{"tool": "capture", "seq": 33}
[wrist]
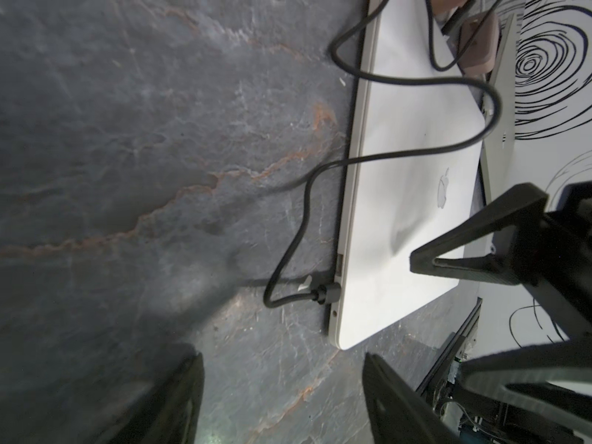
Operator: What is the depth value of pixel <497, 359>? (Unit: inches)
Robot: 4.3 inches.
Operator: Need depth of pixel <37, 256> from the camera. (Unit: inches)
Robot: 2.3 inches.
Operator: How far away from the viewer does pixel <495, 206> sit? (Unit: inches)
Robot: 6.3 inches.
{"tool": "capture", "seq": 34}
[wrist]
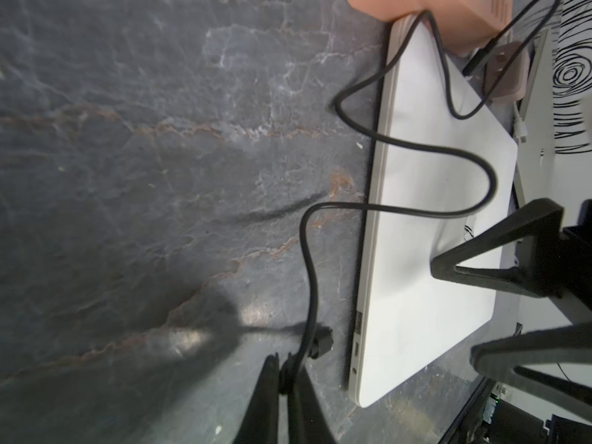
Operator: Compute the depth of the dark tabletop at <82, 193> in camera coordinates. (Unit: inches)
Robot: 2.5 inches.
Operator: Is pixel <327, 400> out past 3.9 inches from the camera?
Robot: Yes.
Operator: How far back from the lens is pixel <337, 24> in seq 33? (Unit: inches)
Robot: 5.1 inches.
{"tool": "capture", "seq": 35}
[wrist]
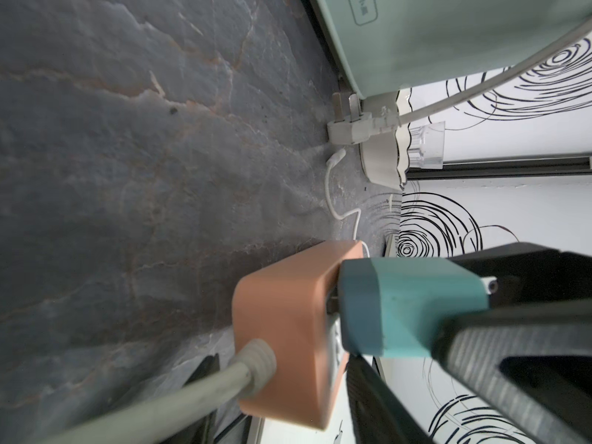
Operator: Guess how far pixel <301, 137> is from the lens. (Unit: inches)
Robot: 7.1 inches.
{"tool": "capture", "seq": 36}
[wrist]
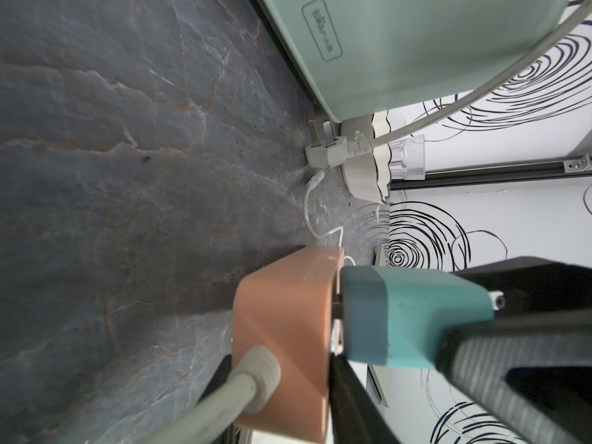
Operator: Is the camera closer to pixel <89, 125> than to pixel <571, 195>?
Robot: Yes.
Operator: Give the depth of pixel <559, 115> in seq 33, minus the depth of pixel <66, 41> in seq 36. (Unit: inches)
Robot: 19.2 inches.
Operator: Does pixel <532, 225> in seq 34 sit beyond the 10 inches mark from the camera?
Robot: No.
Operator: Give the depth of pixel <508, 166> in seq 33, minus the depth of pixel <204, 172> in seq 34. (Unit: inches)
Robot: 20.0 inches.
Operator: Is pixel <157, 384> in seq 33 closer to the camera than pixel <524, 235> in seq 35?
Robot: Yes.
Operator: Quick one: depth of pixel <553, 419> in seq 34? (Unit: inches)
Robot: 14.0 inches.
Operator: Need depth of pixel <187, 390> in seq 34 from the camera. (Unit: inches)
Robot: 3.5 inches.
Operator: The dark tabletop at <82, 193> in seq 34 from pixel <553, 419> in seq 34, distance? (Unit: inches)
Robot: 22.2 inches.
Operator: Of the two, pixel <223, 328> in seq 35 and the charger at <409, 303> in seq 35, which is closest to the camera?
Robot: The charger at <409, 303> in seq 35.
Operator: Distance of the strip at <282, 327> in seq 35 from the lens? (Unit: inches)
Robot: 3.3 inches.
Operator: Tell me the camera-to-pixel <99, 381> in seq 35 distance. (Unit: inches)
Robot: 2.8 inches.
